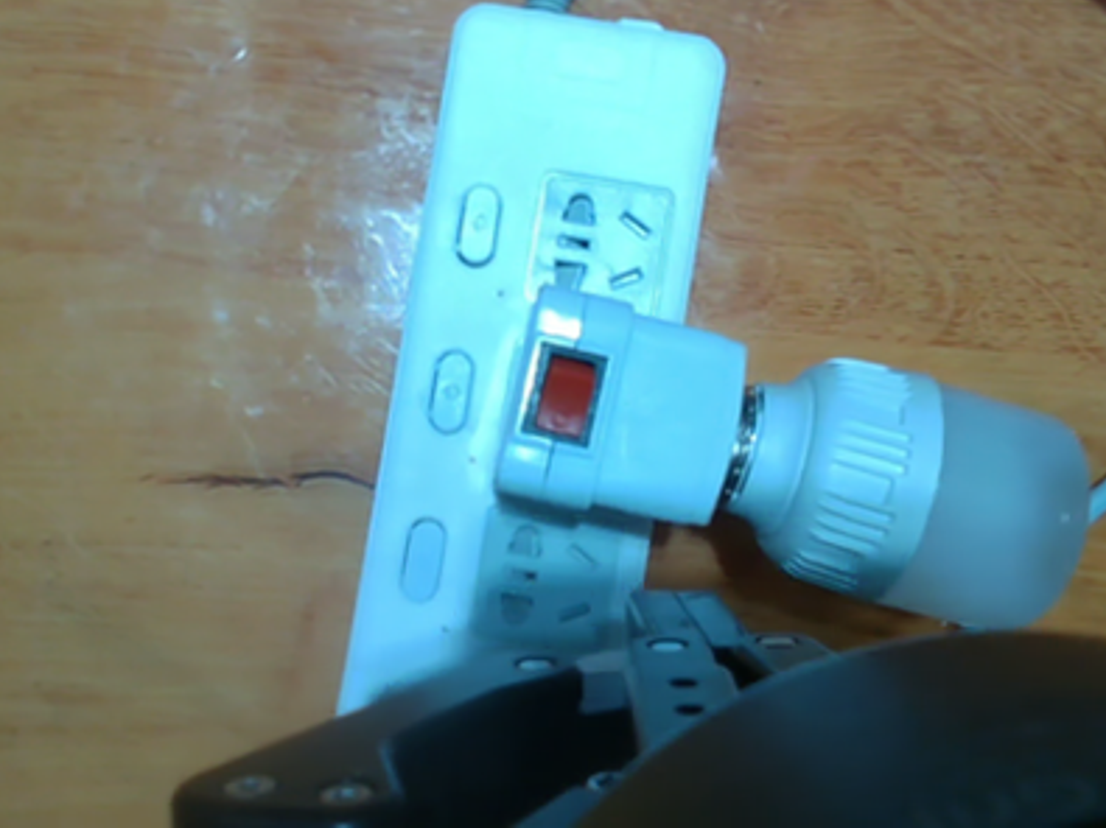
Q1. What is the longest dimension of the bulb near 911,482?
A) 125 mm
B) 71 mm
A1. B

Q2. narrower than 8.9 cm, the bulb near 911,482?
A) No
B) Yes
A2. B

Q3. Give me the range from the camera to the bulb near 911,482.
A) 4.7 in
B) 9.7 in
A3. B

